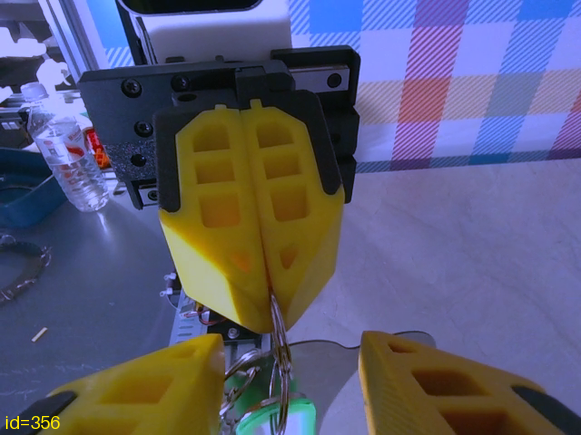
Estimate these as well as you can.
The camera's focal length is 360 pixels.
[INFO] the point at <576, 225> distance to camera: 57.4 cm
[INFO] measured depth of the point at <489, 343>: 43.2 cm
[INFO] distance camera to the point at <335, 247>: 10.1 cm
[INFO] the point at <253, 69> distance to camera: 12.5 cm
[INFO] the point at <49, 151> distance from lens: 58.0 cm
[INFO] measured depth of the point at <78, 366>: 43.5 cm
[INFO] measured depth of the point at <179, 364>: 7.4 cm
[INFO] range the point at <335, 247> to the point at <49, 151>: 63.7 cm
